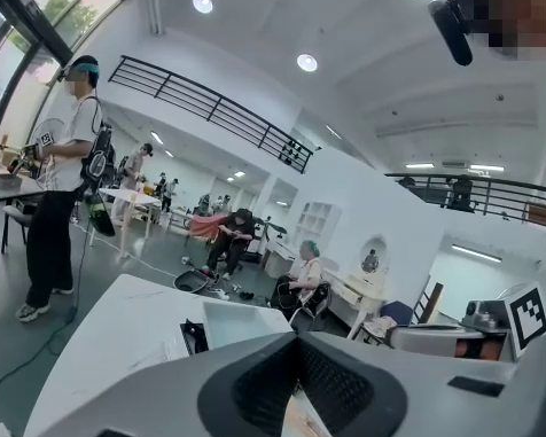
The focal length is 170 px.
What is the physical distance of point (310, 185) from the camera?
4359 mm

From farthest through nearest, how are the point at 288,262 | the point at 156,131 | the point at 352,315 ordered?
the point at 156,131 → the point at 288,262 → the point at 352,315

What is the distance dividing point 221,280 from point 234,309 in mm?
2327

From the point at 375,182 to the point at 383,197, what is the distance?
37.2 centimetres

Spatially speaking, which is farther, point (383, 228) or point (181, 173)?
point (181, 173)

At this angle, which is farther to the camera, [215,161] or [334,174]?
[215,161]

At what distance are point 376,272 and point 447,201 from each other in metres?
2.88

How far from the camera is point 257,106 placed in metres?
4.49

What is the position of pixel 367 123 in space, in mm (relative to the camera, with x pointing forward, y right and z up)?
(5169, 3145, 3434)

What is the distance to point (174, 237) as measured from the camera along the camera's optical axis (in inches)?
143.47

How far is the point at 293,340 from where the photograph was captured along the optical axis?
0.09 m

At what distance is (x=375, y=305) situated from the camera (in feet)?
5.81

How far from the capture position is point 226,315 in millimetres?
418

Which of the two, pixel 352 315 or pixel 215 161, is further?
pixel 215 161

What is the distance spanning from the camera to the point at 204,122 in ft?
13.65

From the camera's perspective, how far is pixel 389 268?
2009mm

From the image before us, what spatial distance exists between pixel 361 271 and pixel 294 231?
2.04 meters

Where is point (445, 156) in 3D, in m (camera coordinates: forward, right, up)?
(3.568, 4.987, 2.072)

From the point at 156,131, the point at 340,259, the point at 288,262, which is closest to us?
the point at 340,259

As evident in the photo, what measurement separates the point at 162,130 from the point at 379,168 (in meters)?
6.79

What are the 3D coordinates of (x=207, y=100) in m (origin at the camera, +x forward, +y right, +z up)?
(4.120, -1.779, 3.093)

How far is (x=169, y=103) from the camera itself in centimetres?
378.4

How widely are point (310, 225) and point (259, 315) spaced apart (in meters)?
3.33
